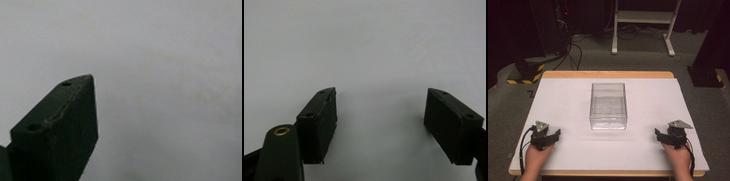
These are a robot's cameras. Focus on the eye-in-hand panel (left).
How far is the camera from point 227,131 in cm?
12.7

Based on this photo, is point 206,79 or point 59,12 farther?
point 59,12

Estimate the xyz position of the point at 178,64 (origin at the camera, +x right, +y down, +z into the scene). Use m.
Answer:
(0.029, -0.013, 0.146)

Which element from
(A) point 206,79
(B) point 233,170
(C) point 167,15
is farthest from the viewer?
(C) point 167,15

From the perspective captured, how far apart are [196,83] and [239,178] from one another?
48 millimetres

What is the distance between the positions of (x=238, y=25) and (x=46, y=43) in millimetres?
104

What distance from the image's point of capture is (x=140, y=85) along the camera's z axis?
0.471ft

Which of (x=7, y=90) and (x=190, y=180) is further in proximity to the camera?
(x=7, y=90)

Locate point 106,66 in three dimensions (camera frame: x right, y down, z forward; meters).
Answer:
(-0.006, -0.012, 0.151)

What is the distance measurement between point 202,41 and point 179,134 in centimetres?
5.4

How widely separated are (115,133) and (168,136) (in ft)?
0.079

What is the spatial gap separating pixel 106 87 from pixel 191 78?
42 millimetres

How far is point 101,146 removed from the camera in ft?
0.434

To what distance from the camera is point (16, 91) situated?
0.150m

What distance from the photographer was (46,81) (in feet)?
0.497

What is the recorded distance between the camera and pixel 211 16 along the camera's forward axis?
0.158 metres

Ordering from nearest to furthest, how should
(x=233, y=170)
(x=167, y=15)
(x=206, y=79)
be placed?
(x=233, y=170) → (x=206, y=79) → (x=167, y=15)

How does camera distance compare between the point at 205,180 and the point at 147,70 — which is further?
the point at 147,70

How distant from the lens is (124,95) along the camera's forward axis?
14.2 cm

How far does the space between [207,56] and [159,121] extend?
4.3cm

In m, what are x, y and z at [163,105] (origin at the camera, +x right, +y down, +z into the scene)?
(0.020, 0.007, 0.137)

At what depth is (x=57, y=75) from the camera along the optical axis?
15.2 cm

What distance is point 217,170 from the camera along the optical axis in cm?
11.9
